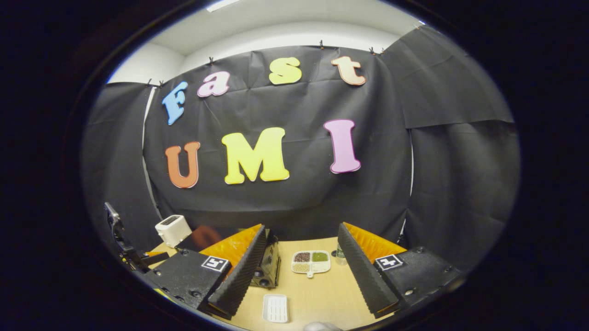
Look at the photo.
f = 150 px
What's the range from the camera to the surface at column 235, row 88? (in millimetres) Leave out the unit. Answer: 720
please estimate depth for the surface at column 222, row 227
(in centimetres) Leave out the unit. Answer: 55
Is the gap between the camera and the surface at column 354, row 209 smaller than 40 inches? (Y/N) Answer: Y
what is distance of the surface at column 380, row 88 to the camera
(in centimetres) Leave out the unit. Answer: 68
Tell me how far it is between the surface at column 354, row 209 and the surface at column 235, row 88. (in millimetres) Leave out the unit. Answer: 1054
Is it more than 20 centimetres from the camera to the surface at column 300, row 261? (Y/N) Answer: Y
